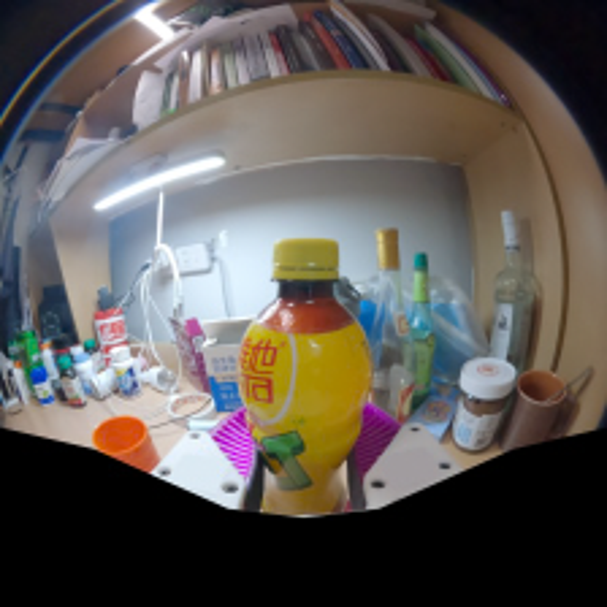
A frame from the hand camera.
I'd like the distance from the camera to the point at (x=470, y=269). About 522 mm
Do you think the bookshelf at (x=299, y=109) or the point at (x=158, y=172) is closer to the camera? The bookshelf at (x=299, y=109)
What is the distance between the camera and the yellow bottle at (x=304, y=380)? About 69 mm
For my depth test, please say which of the desk at (x=437, y=451) and the point at (x=489, y=207) is the farther object. The point at (x=489, y=207)
What's the depth to the point at (x=193, y=191)? About 581 mm
Where along the depth axis is the point at (x=361, y=207), counting from the camera? About 544 mm
What's the camera depth reading for the point at (x=388, y=147)? About 353 mm
